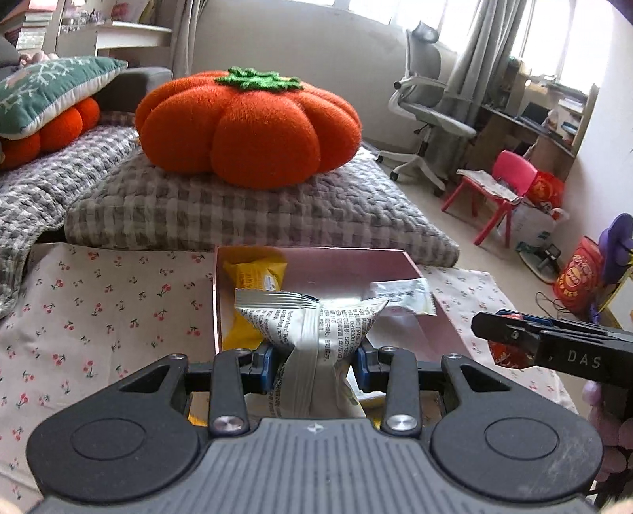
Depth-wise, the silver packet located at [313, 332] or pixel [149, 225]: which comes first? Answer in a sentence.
The silver packet located at [313, 332] is in front.
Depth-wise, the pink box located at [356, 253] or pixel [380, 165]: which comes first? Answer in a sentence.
The pink box located at [356, 253] is in front.
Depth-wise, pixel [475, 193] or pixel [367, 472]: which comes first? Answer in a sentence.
Pixel [367, 472] is in front.
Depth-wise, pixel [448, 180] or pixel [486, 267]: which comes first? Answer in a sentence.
Pixel [486, 267] is in front.
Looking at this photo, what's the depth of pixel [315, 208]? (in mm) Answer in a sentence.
That's 408 mm.
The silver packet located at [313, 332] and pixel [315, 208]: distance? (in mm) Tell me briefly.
About 309 mm, straight-line.
